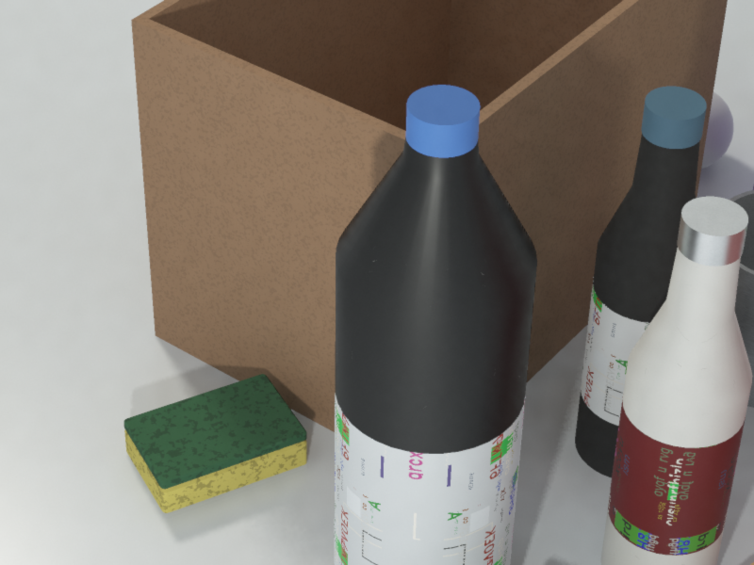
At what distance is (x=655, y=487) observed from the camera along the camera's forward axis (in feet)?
3.00

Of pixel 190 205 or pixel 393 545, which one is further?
pixel 190 205

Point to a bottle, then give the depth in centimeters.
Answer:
(432, 352), 79.2 centimeters

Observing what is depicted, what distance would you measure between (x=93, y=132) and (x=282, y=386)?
309 millimetres

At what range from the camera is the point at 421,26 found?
1.23 metres

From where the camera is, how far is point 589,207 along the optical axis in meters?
1.07

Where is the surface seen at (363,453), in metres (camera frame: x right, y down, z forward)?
(-0.006, 0.077, 0.846)

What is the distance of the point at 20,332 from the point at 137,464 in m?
0.14

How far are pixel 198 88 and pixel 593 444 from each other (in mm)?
291

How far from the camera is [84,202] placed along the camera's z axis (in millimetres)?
1228

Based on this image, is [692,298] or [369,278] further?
[692,298]

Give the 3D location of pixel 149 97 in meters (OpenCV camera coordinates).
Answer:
(-0.123, -0.100, 1.011)

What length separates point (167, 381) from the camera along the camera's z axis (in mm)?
1094

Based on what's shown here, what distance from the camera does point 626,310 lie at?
0.96m

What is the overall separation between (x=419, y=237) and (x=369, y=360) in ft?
0.21

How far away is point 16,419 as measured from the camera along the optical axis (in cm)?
106.7

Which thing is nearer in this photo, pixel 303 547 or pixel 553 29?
pixel 303 547

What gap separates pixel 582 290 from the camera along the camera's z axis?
1.11 m
